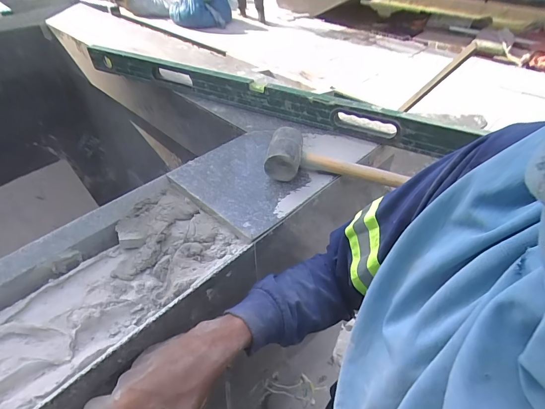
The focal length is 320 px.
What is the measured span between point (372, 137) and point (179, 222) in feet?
1.19

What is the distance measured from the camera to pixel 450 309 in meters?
0.20

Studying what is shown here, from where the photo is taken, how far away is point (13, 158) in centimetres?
131.7

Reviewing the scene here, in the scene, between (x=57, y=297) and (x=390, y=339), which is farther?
(x=57, y=297)

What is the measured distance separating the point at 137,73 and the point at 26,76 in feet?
2.35

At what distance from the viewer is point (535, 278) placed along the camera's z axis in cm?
15.9

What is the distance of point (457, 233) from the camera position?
0.759 ft

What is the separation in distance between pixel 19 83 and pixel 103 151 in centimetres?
39.5

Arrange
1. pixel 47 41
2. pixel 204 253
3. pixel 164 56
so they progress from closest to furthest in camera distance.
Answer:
pixel 204 253
pixel 164 56
pixel 47 41

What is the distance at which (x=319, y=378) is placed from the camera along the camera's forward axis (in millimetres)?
1315

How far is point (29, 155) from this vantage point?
53.01 inches

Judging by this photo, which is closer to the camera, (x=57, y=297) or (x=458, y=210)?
(x=458, y=210)

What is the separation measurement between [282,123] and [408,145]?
0.767 feet

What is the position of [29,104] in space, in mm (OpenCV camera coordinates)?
(-940, -384, 1243)

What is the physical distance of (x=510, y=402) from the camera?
0.16m

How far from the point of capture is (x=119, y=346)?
328mm

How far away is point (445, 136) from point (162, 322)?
50.5 centimetres

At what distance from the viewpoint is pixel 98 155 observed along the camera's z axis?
4.898 ft

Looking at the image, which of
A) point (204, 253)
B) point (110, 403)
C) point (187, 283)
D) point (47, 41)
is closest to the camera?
point (110, 403)

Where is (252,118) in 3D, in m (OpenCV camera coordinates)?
(-0.040, -0.170, 0.637)

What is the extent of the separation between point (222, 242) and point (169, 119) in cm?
52.3

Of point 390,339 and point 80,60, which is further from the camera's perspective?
point 80,60

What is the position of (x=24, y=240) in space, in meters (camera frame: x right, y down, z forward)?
(-1.038, 0.152, 1.345)
